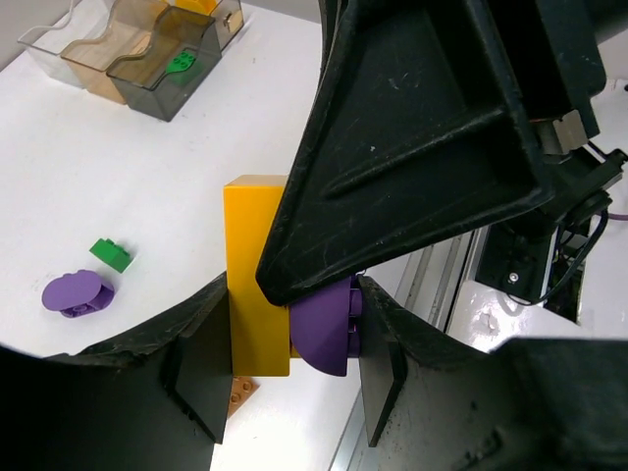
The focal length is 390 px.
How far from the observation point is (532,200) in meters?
0.09

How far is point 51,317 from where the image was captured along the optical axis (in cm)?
43.1

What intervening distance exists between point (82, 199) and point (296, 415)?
0.54m

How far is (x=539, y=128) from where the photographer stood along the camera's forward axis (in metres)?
0.10

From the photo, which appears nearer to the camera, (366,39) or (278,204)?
(366,39)

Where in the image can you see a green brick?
(181, 61)

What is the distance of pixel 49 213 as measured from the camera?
49.2cm

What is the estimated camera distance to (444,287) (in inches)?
18.03

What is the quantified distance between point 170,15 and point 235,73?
127 millimetres

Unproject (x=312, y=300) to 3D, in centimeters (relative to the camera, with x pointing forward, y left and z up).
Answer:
(11.1, 0.0, -1.8)

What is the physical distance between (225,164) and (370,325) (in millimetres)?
453

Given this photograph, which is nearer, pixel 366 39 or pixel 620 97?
pixel 366 39

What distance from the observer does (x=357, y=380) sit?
31mm

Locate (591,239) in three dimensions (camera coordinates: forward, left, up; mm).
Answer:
(420, -306, -1)

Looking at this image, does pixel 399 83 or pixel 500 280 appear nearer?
pixel 399 83

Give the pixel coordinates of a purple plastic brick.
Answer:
(325, 340)

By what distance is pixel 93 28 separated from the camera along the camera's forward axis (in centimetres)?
65.1

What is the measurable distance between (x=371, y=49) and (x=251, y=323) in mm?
72

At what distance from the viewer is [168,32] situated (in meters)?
0.60
